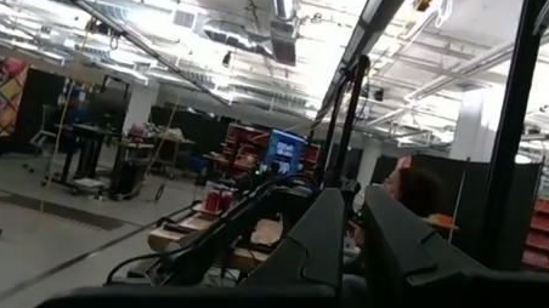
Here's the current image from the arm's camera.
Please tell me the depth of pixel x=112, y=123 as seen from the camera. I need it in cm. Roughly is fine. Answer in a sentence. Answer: Pixel x=112, y=123 lies at roughly 570 centimetres from the camera.
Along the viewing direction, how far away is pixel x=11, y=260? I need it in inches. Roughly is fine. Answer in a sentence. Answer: From the lens, pixel x=11, y=260 is about 128 inches away.
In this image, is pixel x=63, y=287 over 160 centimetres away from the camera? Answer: yes
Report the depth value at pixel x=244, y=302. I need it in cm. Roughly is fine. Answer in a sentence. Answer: From the viewpoint of this photo, pixel x=244, y=302 is 4 centimetres away.
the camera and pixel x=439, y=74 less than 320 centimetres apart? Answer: no
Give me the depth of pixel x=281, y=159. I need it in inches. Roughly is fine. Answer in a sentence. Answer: Pixel x=281, y=159 appears at a camera distance of 133 inches.
